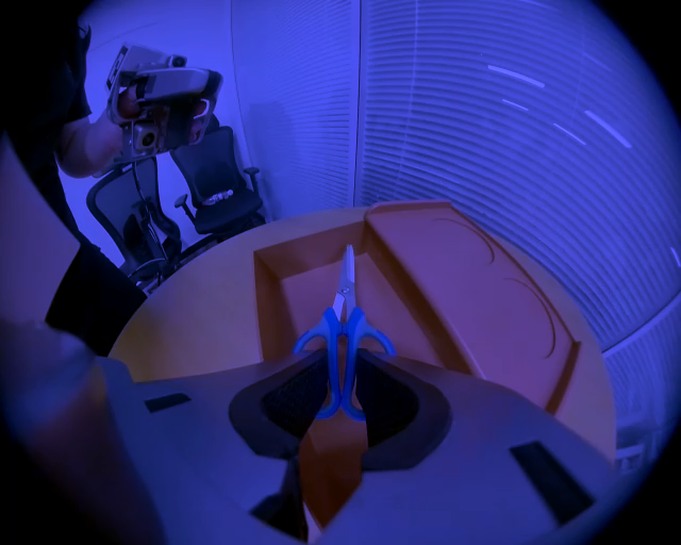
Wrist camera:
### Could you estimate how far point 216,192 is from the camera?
Roughly 107.5 cm.

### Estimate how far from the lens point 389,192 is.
The depth is 53.3 cm.

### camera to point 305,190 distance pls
Around 86.2 cm.

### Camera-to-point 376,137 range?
Roughly 43.6 cm.

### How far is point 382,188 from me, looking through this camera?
Roughly 54.8 cm.

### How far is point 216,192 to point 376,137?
It comes to 134.3 cm.

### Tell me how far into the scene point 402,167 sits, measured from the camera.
Somewhere near 44.3 cm.

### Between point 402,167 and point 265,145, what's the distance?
Approximately 98.0 cm.

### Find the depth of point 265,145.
About 87.2 cm from the camera.

